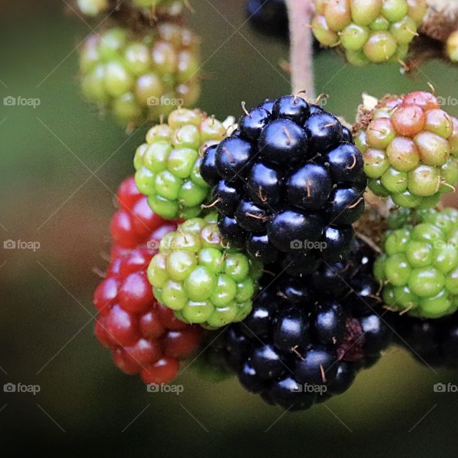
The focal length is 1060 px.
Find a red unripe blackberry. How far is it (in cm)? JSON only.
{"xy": [140, 315], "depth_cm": 12.6}
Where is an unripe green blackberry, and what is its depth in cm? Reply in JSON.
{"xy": [140, 71], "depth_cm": 13.7}
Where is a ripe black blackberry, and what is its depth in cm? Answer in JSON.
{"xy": [288, 185], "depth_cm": 11.3}
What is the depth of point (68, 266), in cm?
15.2
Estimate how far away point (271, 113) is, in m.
0.12
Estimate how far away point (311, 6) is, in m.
0.13
